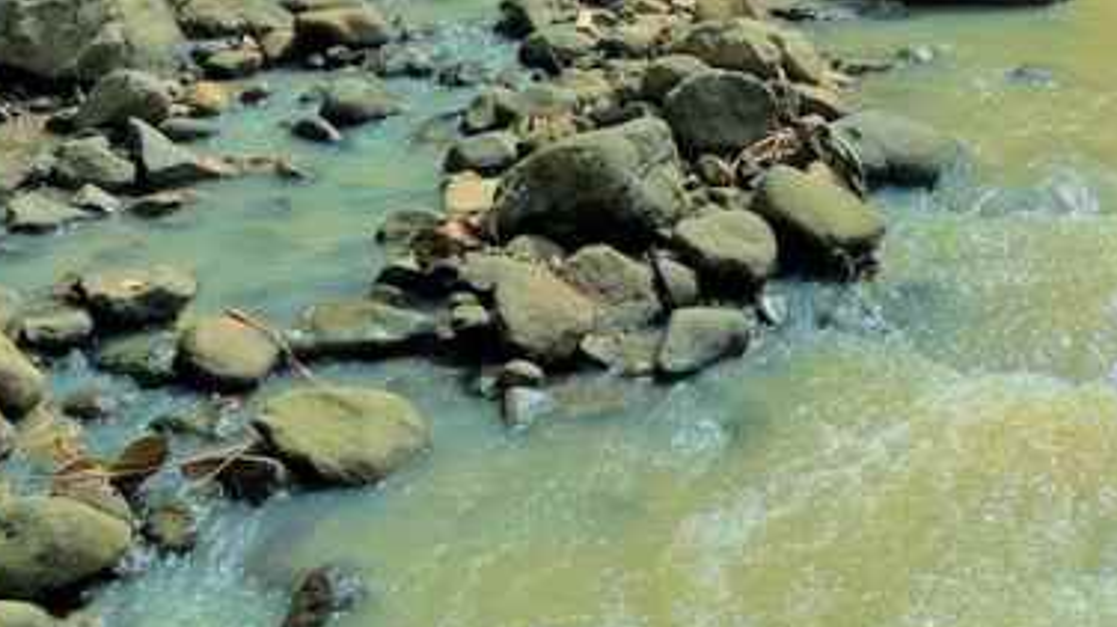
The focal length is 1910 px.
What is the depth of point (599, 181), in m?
3.85
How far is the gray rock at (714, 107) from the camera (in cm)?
426.2
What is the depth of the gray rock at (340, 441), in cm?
312.5
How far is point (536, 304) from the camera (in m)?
3.50
